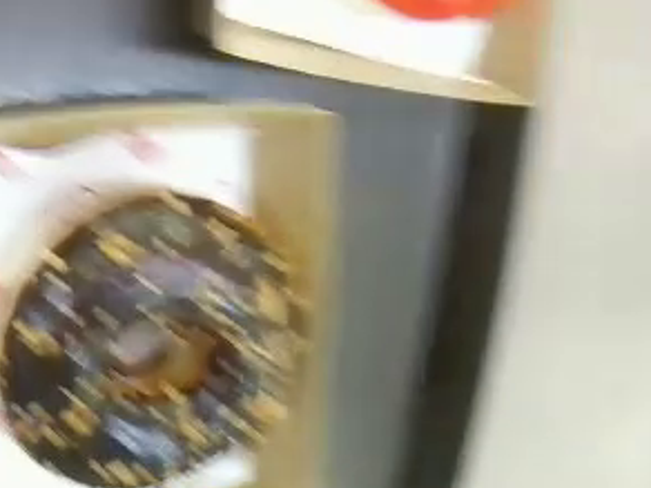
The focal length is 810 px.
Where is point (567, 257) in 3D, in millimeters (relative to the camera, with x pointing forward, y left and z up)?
(390, -120, -4)

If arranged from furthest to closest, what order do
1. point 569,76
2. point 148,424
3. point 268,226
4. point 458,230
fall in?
point 569,76 → point 458,230 → point 268,226 → point 148,424

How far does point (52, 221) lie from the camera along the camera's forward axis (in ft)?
0.73

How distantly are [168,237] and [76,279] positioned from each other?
0.089 feet

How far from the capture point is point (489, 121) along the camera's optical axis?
0.32m

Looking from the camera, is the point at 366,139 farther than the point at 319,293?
Yes

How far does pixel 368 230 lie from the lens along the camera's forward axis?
30.6cm

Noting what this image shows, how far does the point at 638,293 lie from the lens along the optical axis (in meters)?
0.44

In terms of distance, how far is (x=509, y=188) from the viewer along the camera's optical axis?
314 mm

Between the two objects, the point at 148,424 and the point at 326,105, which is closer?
the point at 148,424

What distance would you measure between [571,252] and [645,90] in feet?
0.33

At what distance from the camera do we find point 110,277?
20.6 cm

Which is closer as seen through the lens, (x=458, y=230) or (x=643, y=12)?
(x=458, y=230)

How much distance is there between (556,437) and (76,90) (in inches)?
12.32

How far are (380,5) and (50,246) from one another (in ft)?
0.42

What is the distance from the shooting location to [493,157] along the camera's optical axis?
31.6 cm

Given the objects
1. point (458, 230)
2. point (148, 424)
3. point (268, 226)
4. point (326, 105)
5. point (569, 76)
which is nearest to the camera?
point (148, 424)

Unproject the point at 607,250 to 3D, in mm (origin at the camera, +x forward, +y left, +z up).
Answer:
(409, -148, 0)

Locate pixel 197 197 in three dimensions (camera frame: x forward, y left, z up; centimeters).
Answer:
(22.3, 3.5, 1.3)

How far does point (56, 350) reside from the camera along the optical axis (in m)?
0.21

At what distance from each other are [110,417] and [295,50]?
0.403 ft

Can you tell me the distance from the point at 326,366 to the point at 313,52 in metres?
0.12

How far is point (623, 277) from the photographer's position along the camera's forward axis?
42.4 cm
